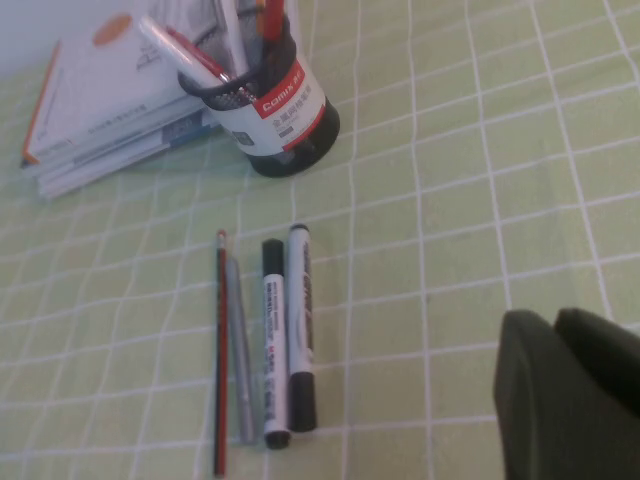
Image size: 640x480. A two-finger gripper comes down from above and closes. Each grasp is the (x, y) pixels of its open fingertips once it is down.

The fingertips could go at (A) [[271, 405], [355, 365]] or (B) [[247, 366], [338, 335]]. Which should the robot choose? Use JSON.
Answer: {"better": "B", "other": "off_balance"}

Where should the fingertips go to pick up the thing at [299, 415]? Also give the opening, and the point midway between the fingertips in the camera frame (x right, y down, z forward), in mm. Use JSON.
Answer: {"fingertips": [[256, 336], [327, 317]], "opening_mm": 52, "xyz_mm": [-14, 53, 395]}

